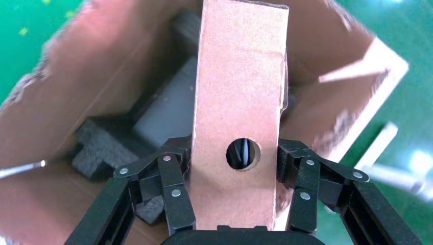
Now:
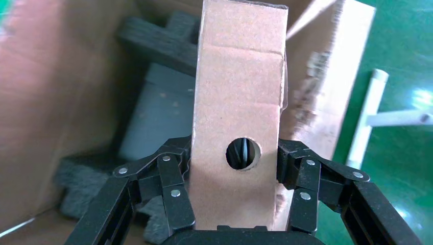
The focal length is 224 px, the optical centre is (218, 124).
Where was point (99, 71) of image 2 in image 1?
[144, 51]
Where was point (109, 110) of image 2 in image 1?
[139, 86]
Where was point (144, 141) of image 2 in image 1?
[160, 123]
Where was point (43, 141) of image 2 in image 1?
[80, 100]
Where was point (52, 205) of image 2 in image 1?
[66, 155]
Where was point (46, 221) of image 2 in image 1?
[58, 167]
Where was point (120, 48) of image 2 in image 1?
[169, 35]
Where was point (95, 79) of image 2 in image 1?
[139, 57]
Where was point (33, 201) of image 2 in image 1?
[53, 148]
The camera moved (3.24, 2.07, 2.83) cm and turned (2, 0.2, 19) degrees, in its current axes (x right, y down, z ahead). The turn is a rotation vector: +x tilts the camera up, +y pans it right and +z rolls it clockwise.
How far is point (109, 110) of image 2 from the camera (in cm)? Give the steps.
Same point in image 1: (139, 86)
Lens distortion: small
With the camera's turn undone = (139, 86) rotated by (-2, -0.2, -19) degrees = (132, 122)
Shift in x = 132 - 109 = 23 px
Pixels from centre = 132 - 218 = -86 px
Depth = (focal length * move right - pixels from centre * move ahead) / shift = (224 * 3.24 - (-86) * 2.83) / 23 = (725.76 - (-243.38)) / 23 = 969.14 / 23 = 42.1 cm
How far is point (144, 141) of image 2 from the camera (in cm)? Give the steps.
Same point in image 1: (160, 123)
Lens distortion: small
With the camera's turn undone = (160, 123) rotated by (-2, -0.2, -19) degrees = (163, 150)
Shift in x = 163 - 144 = 19 px
Pixels from centre = 163 - 218 = -55 px
Depth = (focal length * move right - pixels from centre * move ahead) / shift = (224 * 3.24 - (-55) * 2.83) / 19 = (725.76 - (-155.65)) / 19 = 881.41 / 19 = 46.4 cm
